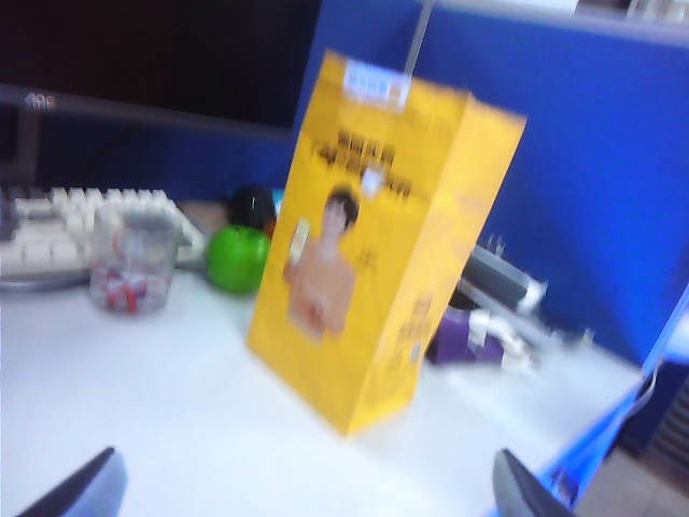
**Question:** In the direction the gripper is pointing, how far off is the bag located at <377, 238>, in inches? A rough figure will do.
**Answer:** 11 inches in the pointing direction.

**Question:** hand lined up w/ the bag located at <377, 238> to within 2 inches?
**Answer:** No.

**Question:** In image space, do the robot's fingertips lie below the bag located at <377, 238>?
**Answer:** Yes.

